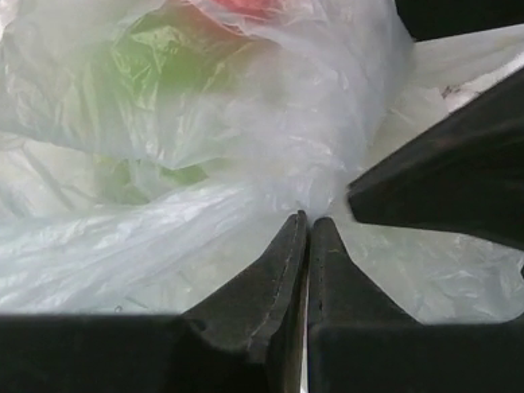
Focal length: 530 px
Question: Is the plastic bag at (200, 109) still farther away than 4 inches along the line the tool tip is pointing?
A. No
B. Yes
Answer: A. No

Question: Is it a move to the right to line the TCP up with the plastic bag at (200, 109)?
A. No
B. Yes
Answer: A. No

